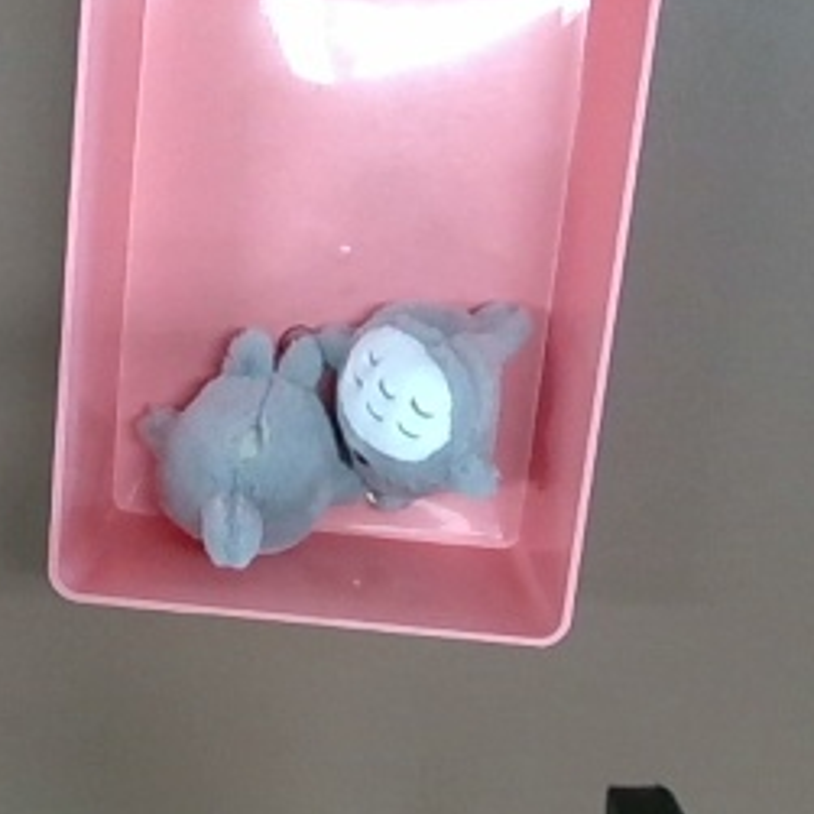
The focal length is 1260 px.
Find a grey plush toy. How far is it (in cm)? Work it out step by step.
Pixel: (251, 462)
Edges: (224, 368), (276, 549)
Span in pixels = √((276 − 224)² + (549 − 368)²) = 188 px
True span ≈ 9.2 cm
Depth = focal length × true span / span in pixels = 1260 × 9.2 / 188 = 61.7 cm
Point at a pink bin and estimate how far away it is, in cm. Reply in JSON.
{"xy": [351, 105], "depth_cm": 62.8}
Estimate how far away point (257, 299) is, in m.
0.650
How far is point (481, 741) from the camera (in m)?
0.696
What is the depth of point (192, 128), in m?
0.633
